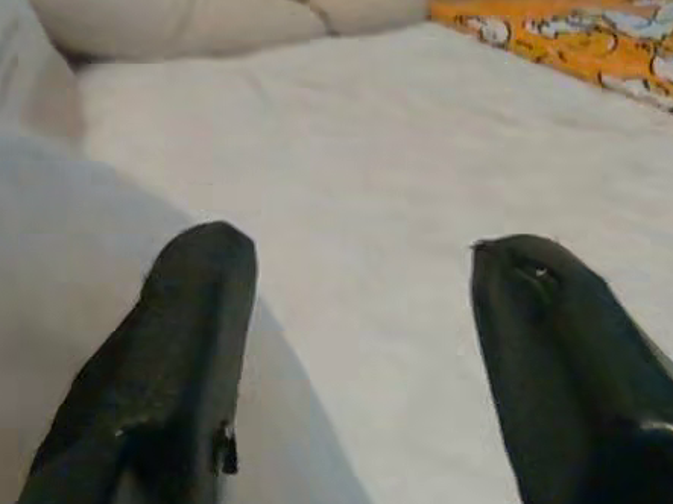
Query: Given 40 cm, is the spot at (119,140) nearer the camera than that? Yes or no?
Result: no
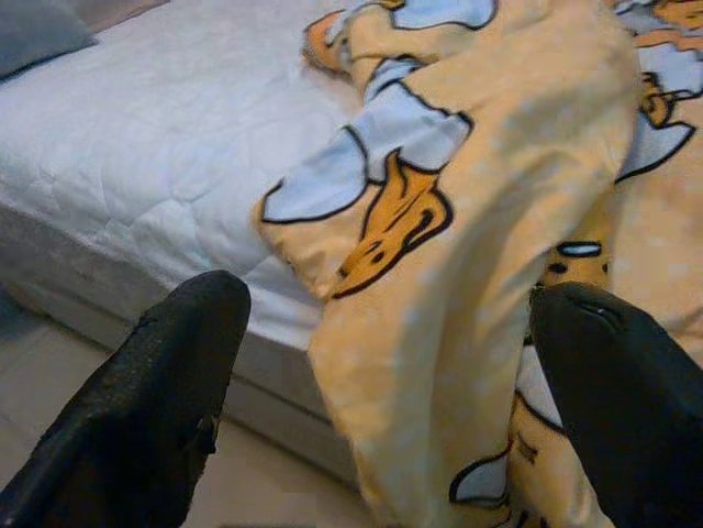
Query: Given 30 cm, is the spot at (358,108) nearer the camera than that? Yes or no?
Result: no
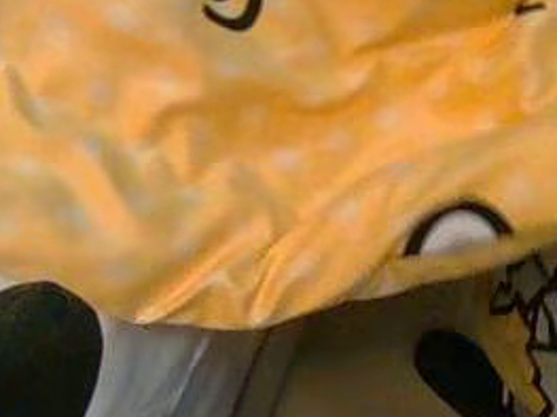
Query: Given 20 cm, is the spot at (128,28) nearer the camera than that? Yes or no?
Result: no
